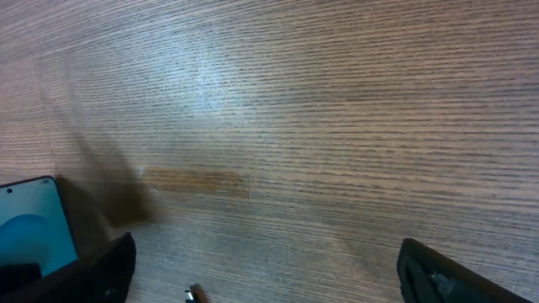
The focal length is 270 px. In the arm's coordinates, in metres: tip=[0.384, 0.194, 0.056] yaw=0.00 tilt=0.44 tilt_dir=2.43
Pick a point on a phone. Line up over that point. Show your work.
Phone: pixel (36, 240)
Going straight down, the gripper lands at: (307, 195)
Offset right in the picture ≈ -0.210 m
Offset up in the picture ≈ -0.054 m
Picture right, in the arm's axes = (cos(yaw), sin(yaw)) = (cos(0.00), sin(0.00)) = (1.000, 0.000)
Picture up, in the arm's axes = (-sin(yaw), cos(yaw)) = (0.000, 1.000)
Move = offset right · picture right + offset up · picture up = -0.210 · (1.000, 0.000) + (-0.054) · (0.000, 1.000) = (-0.210, -0.054) m
New position = tip + move = (0.384, 0.194) + (-0.210, -0.054) = (0.174, 0.140) m
Distance to move = √((-0.210)² + (-0.054)²) = 0.217 m
Lined up already (within 0.02 m)? 0.217 ≥ 0.02, so no
